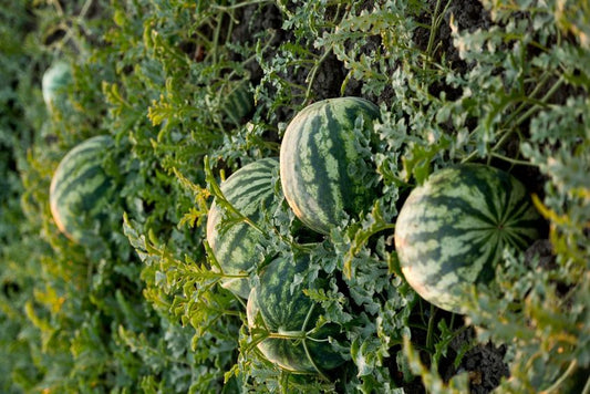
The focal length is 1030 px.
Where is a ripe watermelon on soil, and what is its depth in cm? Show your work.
Position in the image: (462, 230)
Endpoints: (407, 281), (516, 179)
Size in the image = sqrt((516 - 407)**2 + (281 - 179)**2) = 149 px
Real size ~ 23.0 cm
Depth = focal length * real size / size in the image = 1030 * 23.0 / 149 = 159.0 cm
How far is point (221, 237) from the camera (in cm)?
197.7
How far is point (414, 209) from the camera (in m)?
1.624
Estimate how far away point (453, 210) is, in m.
1.584
